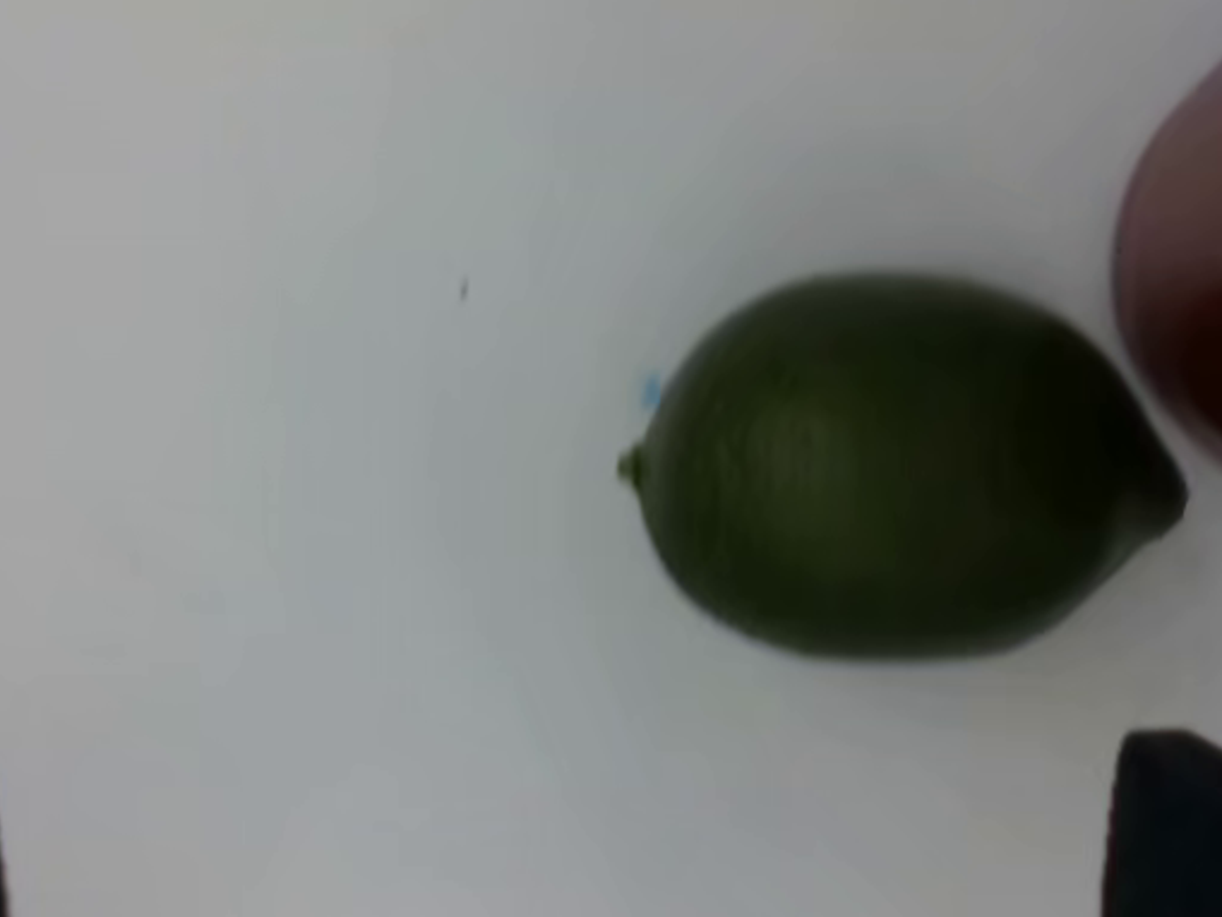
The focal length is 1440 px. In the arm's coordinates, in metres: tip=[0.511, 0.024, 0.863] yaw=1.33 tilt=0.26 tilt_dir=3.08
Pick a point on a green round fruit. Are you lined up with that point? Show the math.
Green round fruit: at (887, 466)
Going straight down, the gripper lands at: (563, 515)
Error right in the picture ~ 0.042 m
Error up in the picture ~ 0.019 m
Picture right, in the arm's axes = (cos(yaw), sin(yaw)) = (cos(1.33), sin(1.33)) = (0.238, 0.971)
Picture up, in the arm's axes = (-sin(yaw), cos(yaw)) = (-0.971, 0.238)
Move = error right * picture right + error up * picture up = 0.042 * (0.238, 0.971) + 0.019 * (-0.971, 0.238) = (-0.008, 0.045) m
Goal = tip + move = (0.511, 0.024) + (-0.008, 0.045) = (0.503, 0.069) m
Distance to move = sqrt((-0.008)**2 + 0.045**2) = 0.046 m
Lined up (within 0.02 m)? 0.046 >= 0.02, so no
